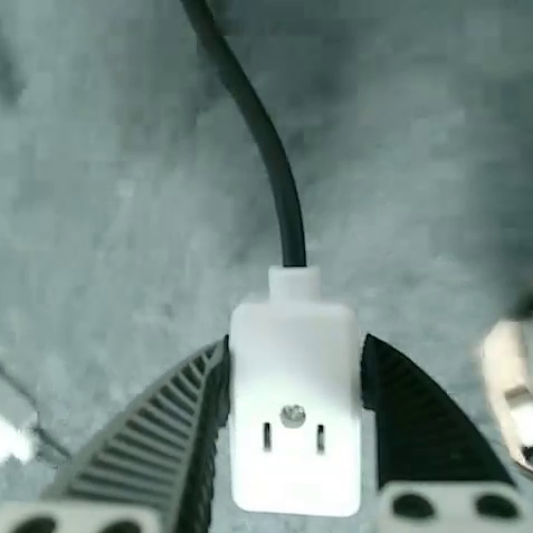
Query: please estimate depth for the white block-shaped connector at (295,345)
Round it.
Result: 0.12 metres.
Query: How big is the white block-shaped connector at (295,345) along its longest side? Round it.
Result: 0.06 metres.
Query: Let's figure out how wide the white block-shaped connector at (295,345) is. Round it.
Result: 0.03 metres.
